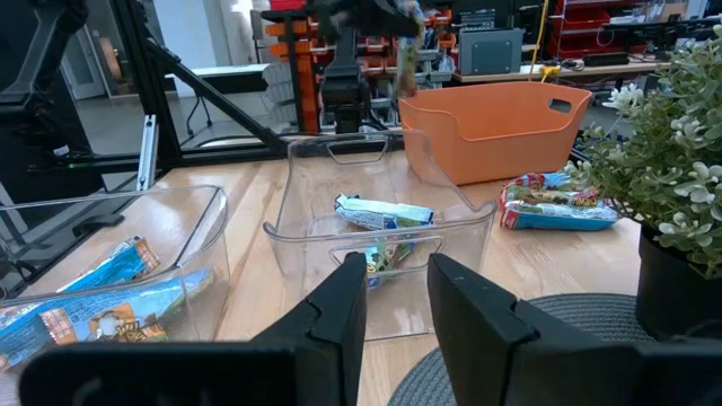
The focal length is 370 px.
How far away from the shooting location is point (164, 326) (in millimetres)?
251

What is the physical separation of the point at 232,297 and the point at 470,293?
324 millimetres

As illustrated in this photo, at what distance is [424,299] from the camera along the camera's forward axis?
10.87 inches

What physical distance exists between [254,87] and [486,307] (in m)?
3.751

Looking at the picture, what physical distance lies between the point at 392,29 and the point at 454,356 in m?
0.483

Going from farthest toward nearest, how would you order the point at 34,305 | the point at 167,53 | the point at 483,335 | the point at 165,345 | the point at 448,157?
the point at 167,53
the point at 448,157
the point at 34,305
the point at 483,335
the point at 165,345

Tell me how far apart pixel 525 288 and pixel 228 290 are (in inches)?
11.31

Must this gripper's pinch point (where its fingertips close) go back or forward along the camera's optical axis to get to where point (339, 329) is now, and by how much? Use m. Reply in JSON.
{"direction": "back", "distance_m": 0.047}

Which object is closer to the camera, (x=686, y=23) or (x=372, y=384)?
(x=372, y=384)

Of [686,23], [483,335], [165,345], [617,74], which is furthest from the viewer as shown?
[686,23]

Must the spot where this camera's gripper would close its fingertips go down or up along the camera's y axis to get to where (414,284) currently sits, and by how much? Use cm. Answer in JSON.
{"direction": "down", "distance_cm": 4.0}

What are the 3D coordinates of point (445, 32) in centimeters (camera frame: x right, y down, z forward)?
(45.5, -95.2, 202.2)

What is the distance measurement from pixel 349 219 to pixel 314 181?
0.236 feet

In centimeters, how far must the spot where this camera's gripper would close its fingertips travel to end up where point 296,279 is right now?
16.4

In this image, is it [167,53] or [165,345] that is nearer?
[165,345]

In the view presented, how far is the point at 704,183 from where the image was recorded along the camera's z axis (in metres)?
0.190

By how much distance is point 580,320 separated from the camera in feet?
0.977

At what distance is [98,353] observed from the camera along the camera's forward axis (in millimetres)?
36

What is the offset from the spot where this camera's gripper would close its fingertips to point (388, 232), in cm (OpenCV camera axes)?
(0.6, 0.0, 12.5)

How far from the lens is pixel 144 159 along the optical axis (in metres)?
0.645

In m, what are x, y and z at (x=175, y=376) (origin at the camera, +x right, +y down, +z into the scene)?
(-0.019, 0.017, 0.036)

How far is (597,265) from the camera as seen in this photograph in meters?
0.362

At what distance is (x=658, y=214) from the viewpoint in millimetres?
222

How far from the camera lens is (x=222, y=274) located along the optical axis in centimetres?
34.9

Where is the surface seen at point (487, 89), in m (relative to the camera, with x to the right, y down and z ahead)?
(0.221, -0.202, 0.647)

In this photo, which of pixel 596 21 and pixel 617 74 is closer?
pixel 617 74

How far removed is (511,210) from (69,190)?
823 mm
